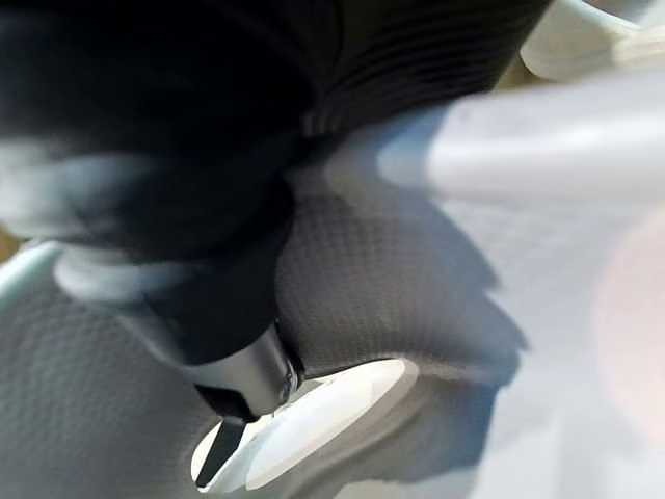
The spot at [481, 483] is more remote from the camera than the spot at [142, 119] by 0.033 meters.
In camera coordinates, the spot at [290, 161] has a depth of 0.057 meters.
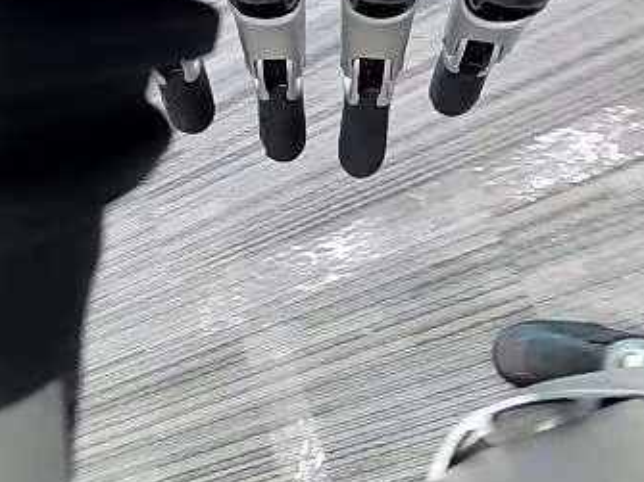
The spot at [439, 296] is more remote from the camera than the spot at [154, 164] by 0.514 meters.
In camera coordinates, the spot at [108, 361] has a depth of 0.708 meters.
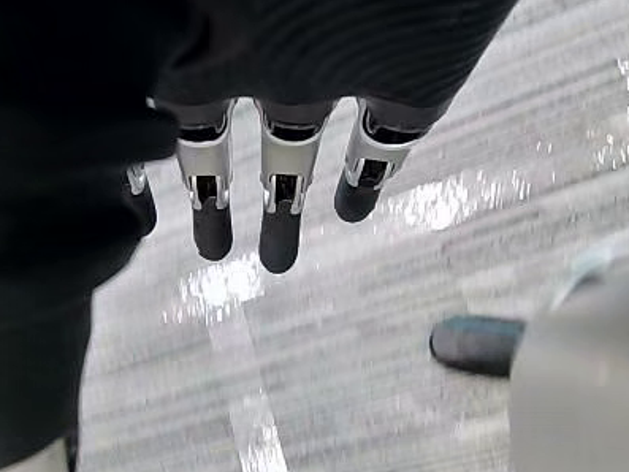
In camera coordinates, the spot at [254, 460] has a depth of 0.548 meters.
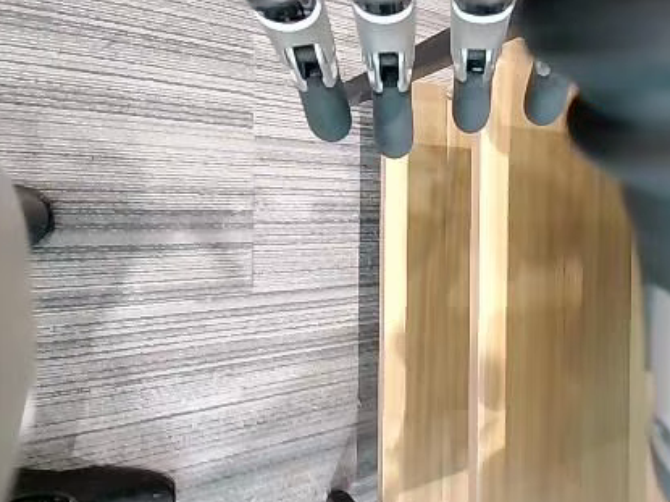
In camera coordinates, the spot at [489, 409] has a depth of 0.415 meters.
